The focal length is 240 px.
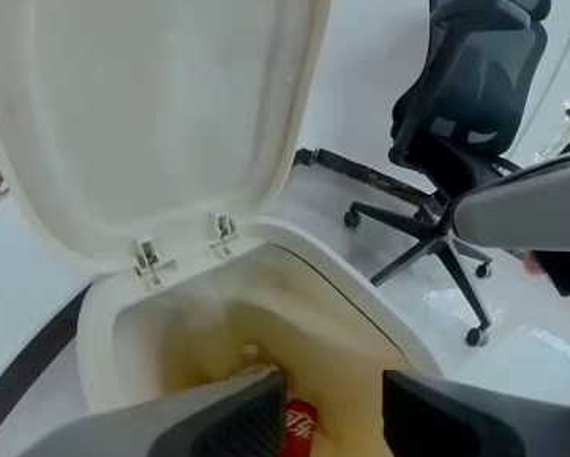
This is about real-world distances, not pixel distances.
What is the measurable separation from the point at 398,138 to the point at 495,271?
2.614 feet

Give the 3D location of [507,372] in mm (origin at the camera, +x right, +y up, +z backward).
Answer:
(676, -436, -455)

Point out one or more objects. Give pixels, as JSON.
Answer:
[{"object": "red can", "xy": [299, 437]}]

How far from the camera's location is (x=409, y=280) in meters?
0.731

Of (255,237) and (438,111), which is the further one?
(438,111)

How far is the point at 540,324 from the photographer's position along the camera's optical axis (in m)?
0.563

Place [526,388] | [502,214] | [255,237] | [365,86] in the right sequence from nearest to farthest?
1. [502,214]
2. [255,237]
3. [526,388]
4. [365,86]

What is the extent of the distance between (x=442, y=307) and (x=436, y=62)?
700 mm

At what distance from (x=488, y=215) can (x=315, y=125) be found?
50.33 inches

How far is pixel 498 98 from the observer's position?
21.56 inches

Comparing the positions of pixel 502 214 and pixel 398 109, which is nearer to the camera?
pixel 502 214

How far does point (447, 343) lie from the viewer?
0.550m

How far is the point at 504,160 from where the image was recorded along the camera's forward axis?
1.992ft

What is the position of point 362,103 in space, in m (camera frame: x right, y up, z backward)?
(0.351, 0.614, -1.063)

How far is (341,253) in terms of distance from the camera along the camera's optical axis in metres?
0.796

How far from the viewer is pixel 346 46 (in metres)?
0.971

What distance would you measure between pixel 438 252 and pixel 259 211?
68.3cm

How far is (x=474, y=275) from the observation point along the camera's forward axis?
2.471ft
